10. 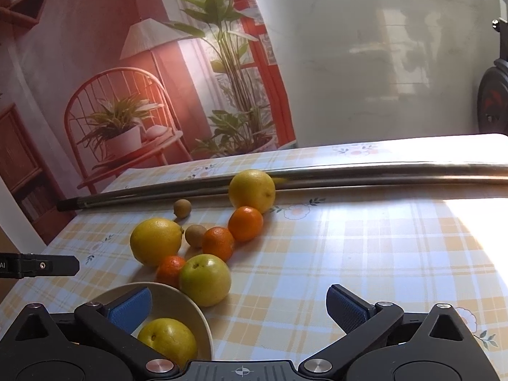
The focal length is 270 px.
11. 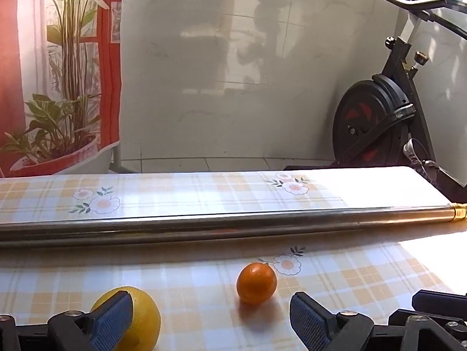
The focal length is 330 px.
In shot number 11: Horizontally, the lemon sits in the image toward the left.
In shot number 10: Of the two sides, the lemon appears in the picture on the left.
